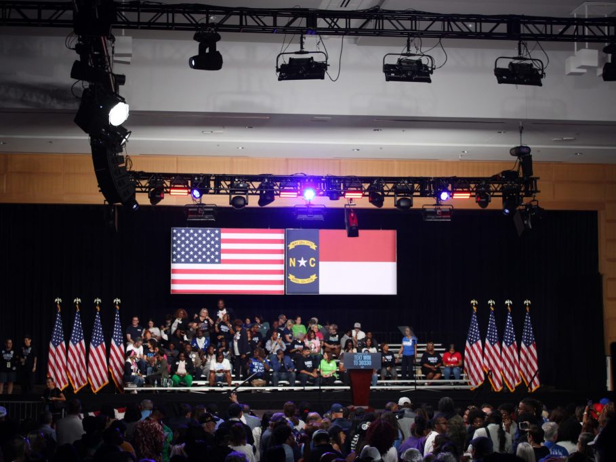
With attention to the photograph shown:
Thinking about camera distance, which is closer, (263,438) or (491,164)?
(263,438)

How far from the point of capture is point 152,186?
16225 millimetres

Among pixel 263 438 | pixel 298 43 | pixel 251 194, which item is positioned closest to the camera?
pixel 263 438

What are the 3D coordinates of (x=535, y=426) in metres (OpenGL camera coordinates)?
(2.04, -1.76, -7.28)

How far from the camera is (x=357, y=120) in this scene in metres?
14.5

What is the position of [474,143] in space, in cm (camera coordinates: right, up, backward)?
(368, 192, -1785)

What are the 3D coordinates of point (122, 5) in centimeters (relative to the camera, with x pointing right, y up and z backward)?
(-225, 274, -977)

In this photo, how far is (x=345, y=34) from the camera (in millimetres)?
10519

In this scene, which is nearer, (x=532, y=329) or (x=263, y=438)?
(x=263, y=438)

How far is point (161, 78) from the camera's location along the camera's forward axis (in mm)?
13417

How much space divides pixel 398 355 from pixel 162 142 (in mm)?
7845

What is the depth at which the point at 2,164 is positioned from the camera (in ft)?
62.0

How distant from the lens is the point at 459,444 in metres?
9.30

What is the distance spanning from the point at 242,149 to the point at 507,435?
10906 mm

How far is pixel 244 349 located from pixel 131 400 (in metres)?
3.14

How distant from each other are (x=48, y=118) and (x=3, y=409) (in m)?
6.58

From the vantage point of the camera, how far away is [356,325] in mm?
20637

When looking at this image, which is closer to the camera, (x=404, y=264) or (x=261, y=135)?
(x=261, y=135)

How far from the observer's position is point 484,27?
13158 millimetres

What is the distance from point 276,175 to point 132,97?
5.44 metres

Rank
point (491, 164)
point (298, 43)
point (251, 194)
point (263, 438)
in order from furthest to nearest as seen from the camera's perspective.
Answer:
1. point (491, 164)
2. point (251, 194)
3. point (298, 43)
4. point (263, 438)

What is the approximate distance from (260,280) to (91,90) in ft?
38.5

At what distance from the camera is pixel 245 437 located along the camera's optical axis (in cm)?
760
